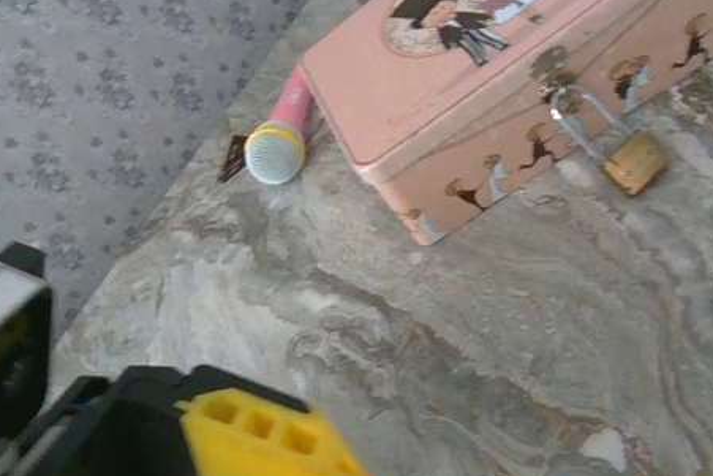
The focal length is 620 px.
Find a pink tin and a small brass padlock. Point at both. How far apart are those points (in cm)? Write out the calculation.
Pink tin: pixel (611, 3), depth ≈ 33.1 cm
Small brass padlock: pixel (639, 160), depth ≈ 34.5 cm
Gap in the image plane ≈ 8.5 cm
Depth gap = 34.5 - 33.1 = 1.4 cm
Total distance = sqrt(gap in the image plane^2 + depth gap^2) = sqrt(8.5^2 + 1.4^2) = 8.6 cm
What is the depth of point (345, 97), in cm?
41.9
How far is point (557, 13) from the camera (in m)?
0.344
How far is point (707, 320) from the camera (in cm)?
29.7
